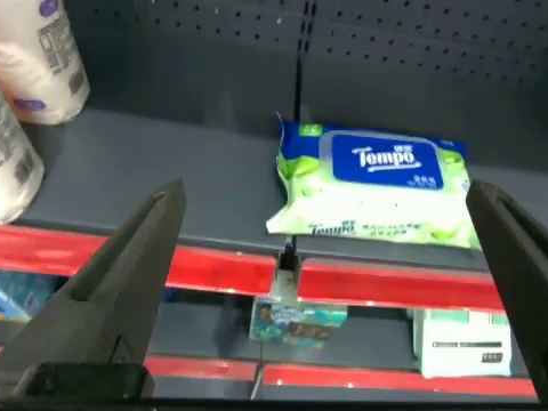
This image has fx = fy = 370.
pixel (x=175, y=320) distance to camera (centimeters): 69.8
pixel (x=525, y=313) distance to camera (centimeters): 8.8
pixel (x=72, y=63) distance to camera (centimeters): 35.8
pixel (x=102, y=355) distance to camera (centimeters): 7.4
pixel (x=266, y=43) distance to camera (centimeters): 49.0
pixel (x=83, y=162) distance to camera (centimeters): 35.5
